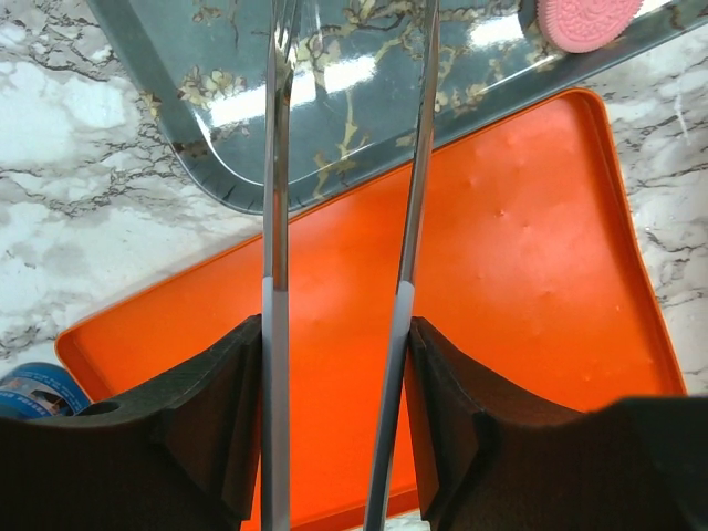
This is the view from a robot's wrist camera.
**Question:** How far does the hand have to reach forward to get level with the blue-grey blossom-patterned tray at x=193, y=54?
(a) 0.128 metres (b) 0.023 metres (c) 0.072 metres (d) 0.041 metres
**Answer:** a

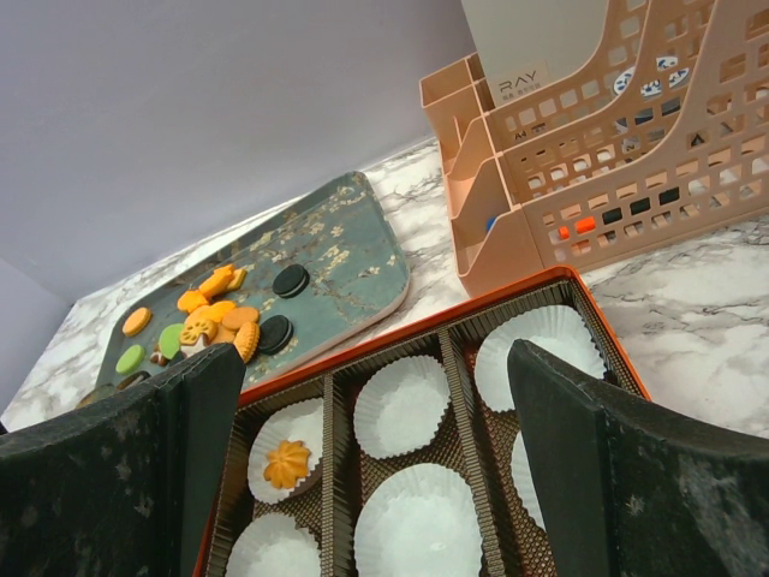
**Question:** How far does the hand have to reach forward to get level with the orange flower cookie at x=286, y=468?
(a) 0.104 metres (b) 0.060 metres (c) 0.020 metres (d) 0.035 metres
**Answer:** b

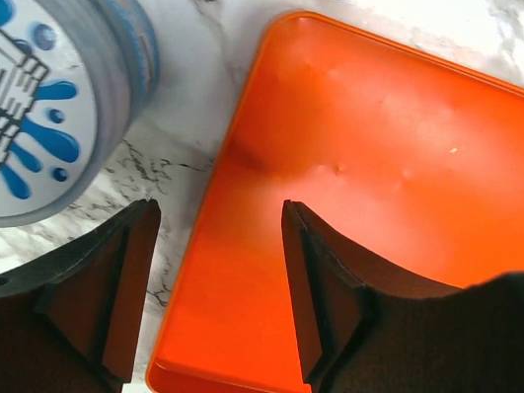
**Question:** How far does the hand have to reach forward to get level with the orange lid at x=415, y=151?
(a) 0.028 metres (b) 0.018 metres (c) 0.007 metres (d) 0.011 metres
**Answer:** a

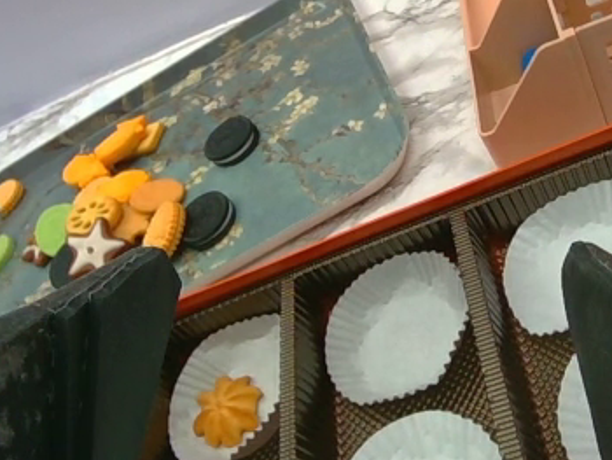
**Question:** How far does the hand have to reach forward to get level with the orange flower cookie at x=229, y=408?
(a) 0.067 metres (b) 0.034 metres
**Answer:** a

